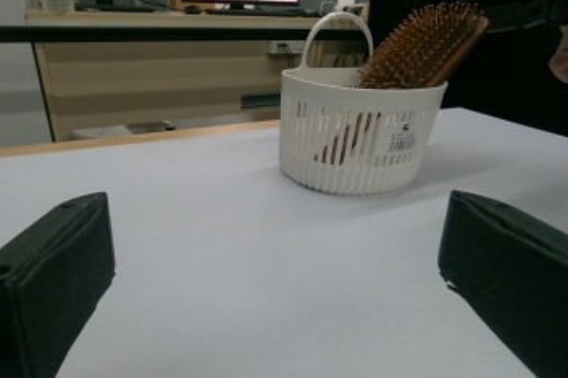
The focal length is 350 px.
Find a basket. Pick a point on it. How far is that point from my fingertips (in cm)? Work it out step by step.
Where the fingertips would meet: at (267, 207), depth ~ 11.4 cm
Basket: at (354, 131), depth ~ 30.0 cm
Ahead = object depth - fingertip depth = 30.0 - 11.4 = 18.6 cm
Right of the fingertips ~ 9.0 cm
Down from the fingertips ~ -5.3 cm
Total distance = sqrt(ahead**2 + right**2 + down**2) = sqrt(18.6**2 + 9.0**2 + (-5.3)**2) = 21.3 cm
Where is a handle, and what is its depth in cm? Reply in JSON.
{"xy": [336, 15], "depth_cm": 35.4}
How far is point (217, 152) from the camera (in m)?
0.424
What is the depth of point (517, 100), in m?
0.890
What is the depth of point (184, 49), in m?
1.413
